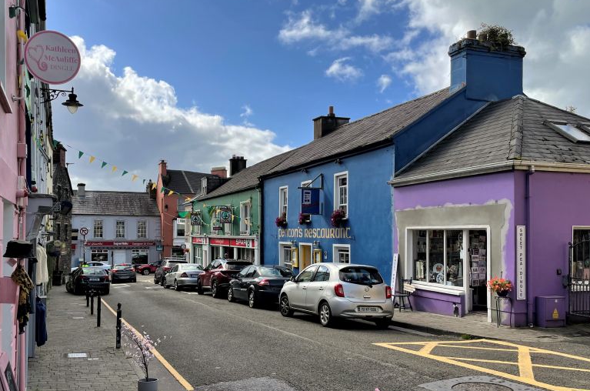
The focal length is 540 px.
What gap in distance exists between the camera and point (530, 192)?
1331 centimetres

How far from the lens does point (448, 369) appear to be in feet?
28.5

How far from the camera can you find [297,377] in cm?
834

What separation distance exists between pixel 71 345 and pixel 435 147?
500 inches

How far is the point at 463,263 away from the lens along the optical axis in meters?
14.9

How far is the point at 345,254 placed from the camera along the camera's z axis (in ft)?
70.1

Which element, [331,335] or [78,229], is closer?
[331,335]

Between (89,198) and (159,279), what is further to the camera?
(89,198)

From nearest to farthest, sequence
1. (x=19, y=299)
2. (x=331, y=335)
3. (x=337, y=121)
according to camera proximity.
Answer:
1. (x=19, y=299)
2. (x=331, y=335)
3. (x=337, y=121)

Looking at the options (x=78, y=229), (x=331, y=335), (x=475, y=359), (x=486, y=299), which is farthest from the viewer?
(x=78, y=229)

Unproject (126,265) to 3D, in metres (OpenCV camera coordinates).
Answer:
(-12.08, 4.99, 38.56)

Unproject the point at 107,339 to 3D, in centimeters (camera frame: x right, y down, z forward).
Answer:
(-422, 324, 1209)

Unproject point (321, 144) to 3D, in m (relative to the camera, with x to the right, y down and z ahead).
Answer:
(1.30, -2.56, 27.06)

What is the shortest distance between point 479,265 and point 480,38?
874 centimetres

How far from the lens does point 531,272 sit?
13236 mm

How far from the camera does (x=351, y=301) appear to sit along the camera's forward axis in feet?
44.2

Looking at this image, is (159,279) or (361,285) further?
(159,279)

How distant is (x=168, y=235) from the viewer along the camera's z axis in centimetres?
6138

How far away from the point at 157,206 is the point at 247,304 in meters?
45.3

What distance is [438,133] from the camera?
1873 cm

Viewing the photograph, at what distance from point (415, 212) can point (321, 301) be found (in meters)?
4.50

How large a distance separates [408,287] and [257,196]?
15.2m

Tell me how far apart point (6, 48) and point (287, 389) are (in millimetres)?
5628
